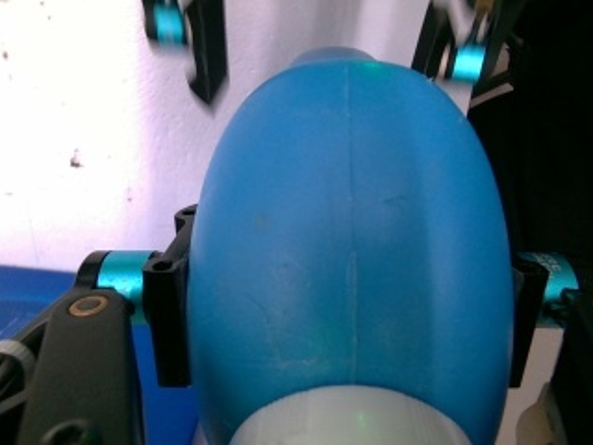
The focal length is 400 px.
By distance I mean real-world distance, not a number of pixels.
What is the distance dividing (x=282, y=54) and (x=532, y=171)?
0.773 ft

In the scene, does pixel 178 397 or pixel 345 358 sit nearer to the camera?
pixel 345 358

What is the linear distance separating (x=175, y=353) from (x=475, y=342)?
0.059m

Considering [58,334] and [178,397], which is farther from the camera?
[178,397]

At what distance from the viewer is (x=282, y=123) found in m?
0.075

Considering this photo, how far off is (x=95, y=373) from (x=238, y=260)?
0.027 metres

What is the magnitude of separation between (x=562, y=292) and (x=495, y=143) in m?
0.315

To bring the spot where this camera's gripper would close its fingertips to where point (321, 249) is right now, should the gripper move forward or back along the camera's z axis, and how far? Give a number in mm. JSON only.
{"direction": "back", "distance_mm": 47}

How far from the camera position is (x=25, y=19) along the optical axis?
9.54 inches

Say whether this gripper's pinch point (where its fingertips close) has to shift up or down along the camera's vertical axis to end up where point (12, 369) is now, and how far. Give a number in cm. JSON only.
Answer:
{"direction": "down", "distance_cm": 1.7}

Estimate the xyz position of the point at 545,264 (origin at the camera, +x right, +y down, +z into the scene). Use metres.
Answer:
(0.056, 0.009, 0.091)

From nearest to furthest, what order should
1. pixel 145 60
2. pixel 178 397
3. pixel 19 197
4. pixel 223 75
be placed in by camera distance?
pixel 223 75
pixel 178 397
pixel 145 60
pixel 19 197

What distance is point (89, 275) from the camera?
0.088 m

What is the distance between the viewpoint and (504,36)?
0.126 m

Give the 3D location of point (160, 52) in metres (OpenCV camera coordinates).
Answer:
(-0.084, -0.105, 0.247)

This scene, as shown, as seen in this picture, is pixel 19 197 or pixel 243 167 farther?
pixel 19 197

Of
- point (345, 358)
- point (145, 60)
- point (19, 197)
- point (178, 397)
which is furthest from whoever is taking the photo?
point (19, 197)

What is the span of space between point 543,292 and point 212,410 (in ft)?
0.231

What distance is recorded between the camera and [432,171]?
71 millimetres

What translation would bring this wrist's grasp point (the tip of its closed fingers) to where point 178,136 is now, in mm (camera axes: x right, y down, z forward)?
(-86, -65, 152)

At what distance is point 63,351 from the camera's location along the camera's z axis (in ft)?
0.204

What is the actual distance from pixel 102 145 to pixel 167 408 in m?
0.174

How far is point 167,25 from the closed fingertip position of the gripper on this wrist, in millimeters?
93

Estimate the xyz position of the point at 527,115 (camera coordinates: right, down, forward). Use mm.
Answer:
(201, -93, 351)

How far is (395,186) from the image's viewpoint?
0.227ft

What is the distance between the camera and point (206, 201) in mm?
78

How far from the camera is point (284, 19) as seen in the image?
0.789 feet
